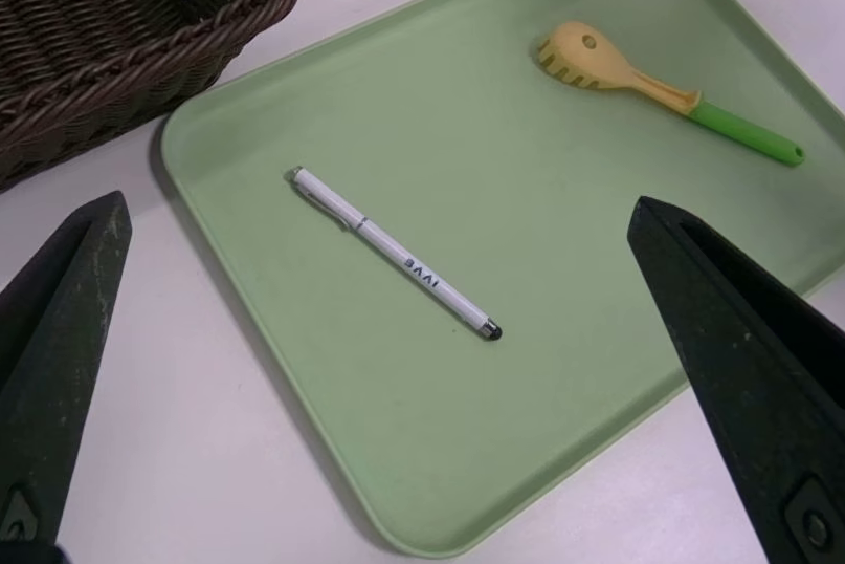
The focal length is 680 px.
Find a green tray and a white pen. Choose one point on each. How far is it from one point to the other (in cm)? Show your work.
Green tray: pixel (603, 296), depth ≈ 36.8 cm
White pen: pixel (395, 254), depth ≈ 35.8 cm
Difference in the image plane ≈ 11.7 cm
Depth difference = 36.8 − 35.8 = 1.0 cm
Distance = √(difference in the image plane² + depth difference²) = √(11.7² + 1.0²) = 11.7 cm
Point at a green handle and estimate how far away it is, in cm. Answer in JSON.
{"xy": [748, 134], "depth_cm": 40.8}
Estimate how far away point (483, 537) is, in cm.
30.9
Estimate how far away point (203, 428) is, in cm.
32.3
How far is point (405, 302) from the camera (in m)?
0.35
